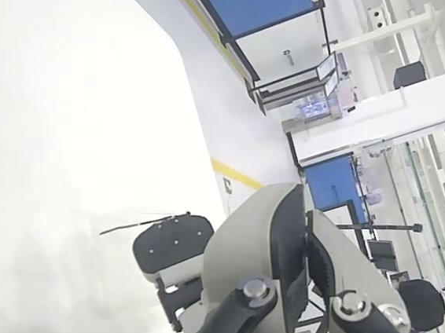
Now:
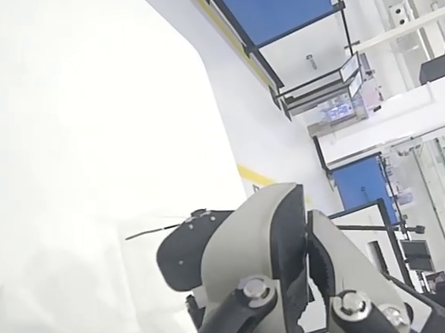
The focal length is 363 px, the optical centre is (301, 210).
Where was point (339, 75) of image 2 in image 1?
[315, 73]
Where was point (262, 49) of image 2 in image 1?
[239, 41]
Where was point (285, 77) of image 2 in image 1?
[261, 70]
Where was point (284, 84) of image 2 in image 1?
[260, 77]
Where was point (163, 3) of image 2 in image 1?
out of view
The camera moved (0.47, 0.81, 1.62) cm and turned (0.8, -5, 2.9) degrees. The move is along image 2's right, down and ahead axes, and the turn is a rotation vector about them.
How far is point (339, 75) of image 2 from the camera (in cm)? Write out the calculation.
In image 1: (315, 73)
Lens distortion: small
Without the rotation = (315, 73) rotated by (-0.8, 5, -2.9) degrees = (340, 77)
Disparity in y = 77 - 75 = 2 px, too small to triangulate
Depth ~ 350.8 cm
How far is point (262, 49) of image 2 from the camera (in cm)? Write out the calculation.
In image 1: (239, 41)
Lens distortion: small
Without the rotation = (239, 41) rotated by (-0.8, 5, -2.9) degrees = (263, 52)
Disparity in y = 52 - 49 = 3 px, too small to triangulate
Depth ~ 311.6 cm
